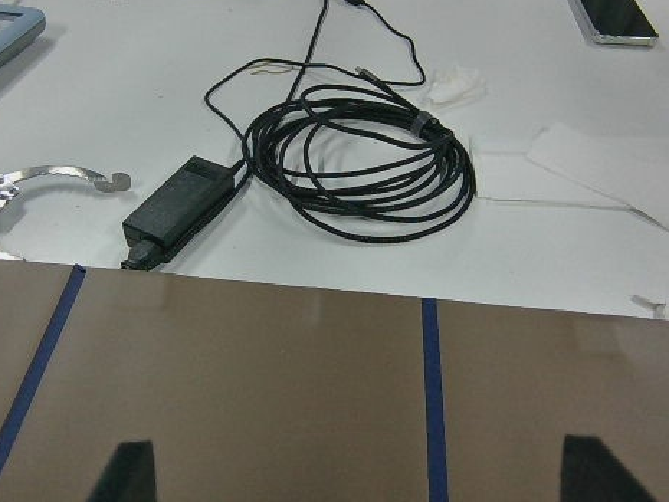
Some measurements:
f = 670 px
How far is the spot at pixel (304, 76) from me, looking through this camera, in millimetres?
781
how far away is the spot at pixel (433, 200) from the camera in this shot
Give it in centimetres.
63.2
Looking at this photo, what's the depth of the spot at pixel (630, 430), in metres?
0.394
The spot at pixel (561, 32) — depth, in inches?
34.4
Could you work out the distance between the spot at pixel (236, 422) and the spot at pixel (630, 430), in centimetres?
22.4
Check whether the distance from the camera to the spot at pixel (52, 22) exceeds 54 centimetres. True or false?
True.
